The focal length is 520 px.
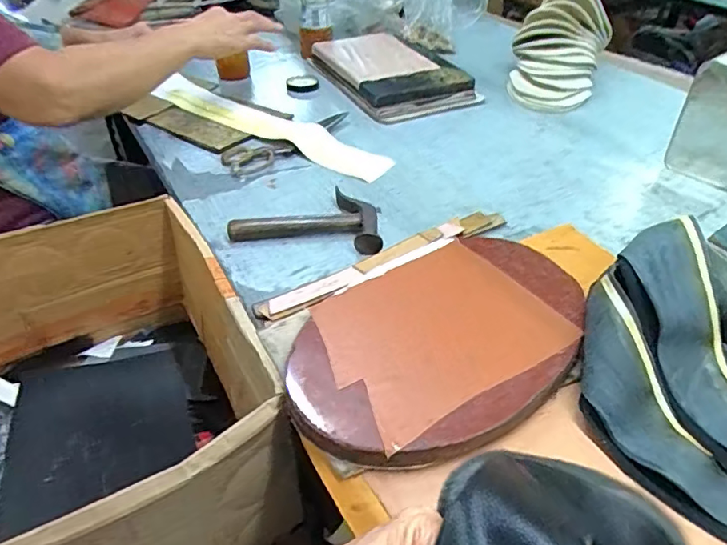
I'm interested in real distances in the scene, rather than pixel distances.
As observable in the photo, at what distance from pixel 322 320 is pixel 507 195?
34.9 centimetres

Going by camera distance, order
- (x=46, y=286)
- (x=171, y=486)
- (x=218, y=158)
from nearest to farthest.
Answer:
1. (x=171, y=486)
2. (x=46, y=286)
3. (x=218, y=158)

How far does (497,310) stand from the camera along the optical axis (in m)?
0.479

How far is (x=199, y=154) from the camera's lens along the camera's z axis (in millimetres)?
762

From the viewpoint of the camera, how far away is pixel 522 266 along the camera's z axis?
53.9 centimetres

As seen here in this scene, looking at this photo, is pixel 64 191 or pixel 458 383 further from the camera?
pixel 64 191

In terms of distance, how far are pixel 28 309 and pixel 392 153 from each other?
51.6cm

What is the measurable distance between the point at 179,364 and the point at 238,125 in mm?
370

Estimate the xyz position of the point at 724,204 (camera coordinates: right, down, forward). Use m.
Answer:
(0.497, -0.093, 0.686)

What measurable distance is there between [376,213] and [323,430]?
0.324 metres

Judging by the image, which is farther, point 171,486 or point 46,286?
point 46,286

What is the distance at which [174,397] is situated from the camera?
0.652 meters

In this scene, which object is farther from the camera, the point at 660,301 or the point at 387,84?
the point at 387,84

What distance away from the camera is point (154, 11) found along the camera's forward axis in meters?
1.243

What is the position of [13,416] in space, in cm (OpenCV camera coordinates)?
(-38.4, 15.9, 58.9)

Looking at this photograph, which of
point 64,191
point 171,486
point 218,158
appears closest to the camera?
point 171,486

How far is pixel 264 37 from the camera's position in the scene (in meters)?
0.891

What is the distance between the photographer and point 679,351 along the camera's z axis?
0.434m

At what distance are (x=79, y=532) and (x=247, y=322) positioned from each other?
20.5 cm

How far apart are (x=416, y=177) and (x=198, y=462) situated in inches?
18.88

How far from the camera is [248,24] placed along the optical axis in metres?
0.849

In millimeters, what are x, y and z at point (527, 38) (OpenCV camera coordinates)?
(313, -444, 967)

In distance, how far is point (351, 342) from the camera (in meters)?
0.451
